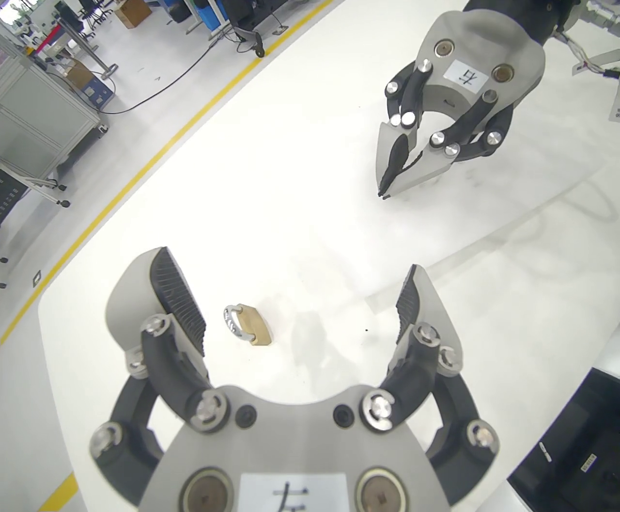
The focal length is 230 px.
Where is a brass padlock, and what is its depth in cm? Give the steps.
Location: (253, 329)
Endpoints: (236, 305), (256, 344)
Size in pixels = √((256 − 236)² + (344 − 305)²) = 44 px
Physical size ≈ 4.3 cm
Distance from the camera = focal length × physical size ÷ size in pixels = 230 × 4.3 ÷ 44 = 22.5 cm
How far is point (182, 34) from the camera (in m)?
2.783
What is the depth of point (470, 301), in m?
0.205
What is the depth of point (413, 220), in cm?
24.5
